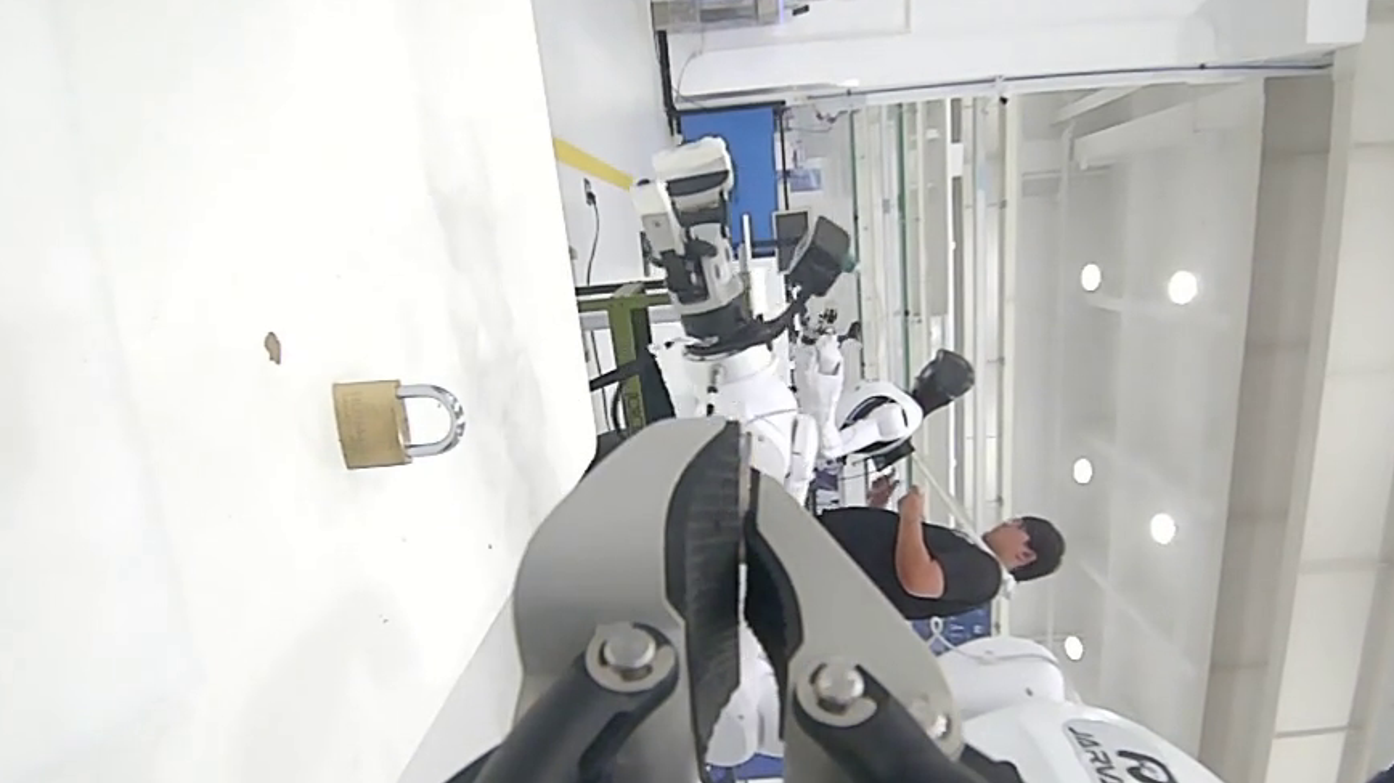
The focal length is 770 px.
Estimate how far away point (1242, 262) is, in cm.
404.2
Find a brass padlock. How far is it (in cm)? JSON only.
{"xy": [370, 409], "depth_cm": 38.9}
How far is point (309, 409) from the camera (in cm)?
36.7
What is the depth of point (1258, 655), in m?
4.206
